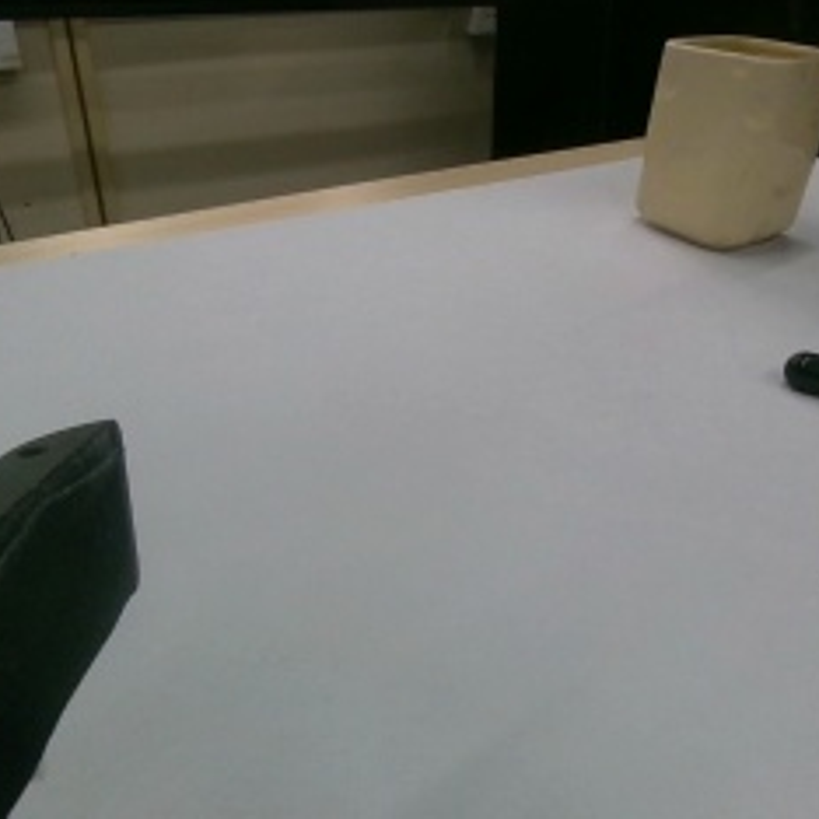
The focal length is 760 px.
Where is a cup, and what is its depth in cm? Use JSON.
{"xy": [747, 89], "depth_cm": 40.4}
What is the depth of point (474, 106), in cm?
187.5
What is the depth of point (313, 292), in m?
0.39
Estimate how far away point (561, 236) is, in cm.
46.9
